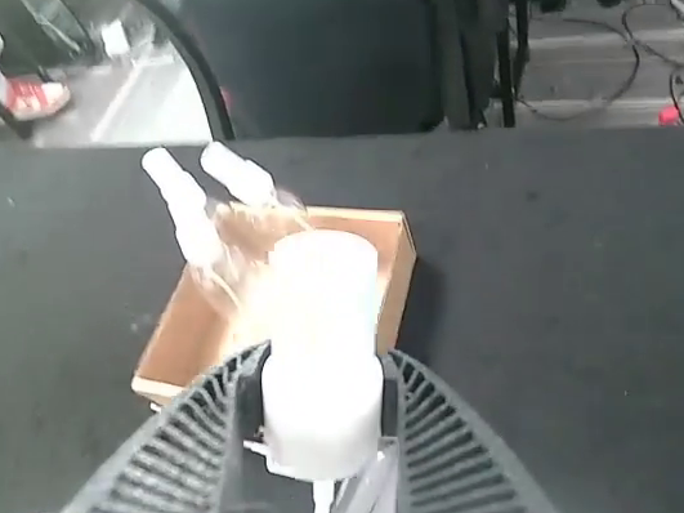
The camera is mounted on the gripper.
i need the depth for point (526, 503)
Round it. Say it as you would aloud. nine centimetres
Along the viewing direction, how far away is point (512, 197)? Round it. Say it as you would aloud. forty centimetres
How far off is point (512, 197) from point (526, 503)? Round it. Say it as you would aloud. thirty-three centimetres
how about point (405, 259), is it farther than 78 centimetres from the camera no
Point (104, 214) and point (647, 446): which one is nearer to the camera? point (647, 446)
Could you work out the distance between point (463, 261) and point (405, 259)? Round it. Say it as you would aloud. four centimetres
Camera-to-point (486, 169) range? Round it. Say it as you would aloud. forty-two centimetres
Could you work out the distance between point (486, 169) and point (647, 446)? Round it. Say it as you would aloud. twenty centimetres
